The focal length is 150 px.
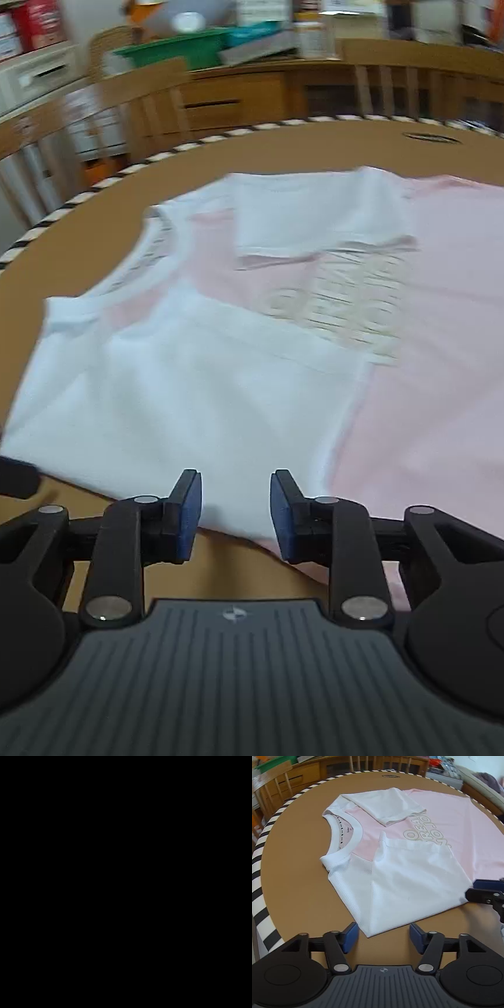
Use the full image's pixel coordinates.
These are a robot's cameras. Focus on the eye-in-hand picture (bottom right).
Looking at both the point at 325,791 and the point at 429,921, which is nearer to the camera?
the point at 429,921

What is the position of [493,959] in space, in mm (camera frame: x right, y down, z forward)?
(62, 40, 50)

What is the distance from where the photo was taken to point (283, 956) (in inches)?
2.33

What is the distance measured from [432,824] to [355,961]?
312 millimetres

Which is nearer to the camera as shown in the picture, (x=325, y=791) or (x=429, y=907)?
(x=429, y=907)

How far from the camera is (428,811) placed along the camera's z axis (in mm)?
335

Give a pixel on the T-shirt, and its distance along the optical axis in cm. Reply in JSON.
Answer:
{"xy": [450, 820], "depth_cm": 32.9}

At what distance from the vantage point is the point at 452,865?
0.767 feet

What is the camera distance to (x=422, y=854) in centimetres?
24.1

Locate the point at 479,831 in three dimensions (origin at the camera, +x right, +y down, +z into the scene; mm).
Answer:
(290, -152, 326)

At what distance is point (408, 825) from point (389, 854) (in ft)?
0.339

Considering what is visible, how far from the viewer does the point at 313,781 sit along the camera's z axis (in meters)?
0.684

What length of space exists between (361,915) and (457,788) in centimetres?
157.7

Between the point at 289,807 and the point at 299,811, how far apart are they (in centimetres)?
6.3

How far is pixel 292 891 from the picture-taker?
19.1 cm

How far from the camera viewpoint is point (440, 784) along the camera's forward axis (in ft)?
1.727

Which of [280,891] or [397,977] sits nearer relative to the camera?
[397,977]

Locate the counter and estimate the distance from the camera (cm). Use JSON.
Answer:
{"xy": [301, 864], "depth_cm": 21.8}

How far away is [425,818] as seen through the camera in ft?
1.021
